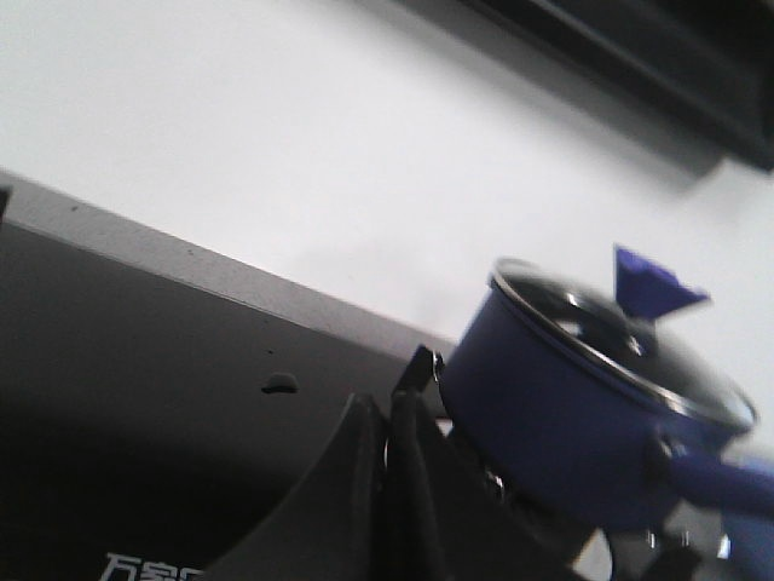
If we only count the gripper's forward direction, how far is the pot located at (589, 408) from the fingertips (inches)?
6.0
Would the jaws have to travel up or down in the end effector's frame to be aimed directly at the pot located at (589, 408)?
down
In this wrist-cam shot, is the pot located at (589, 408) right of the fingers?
Yes.
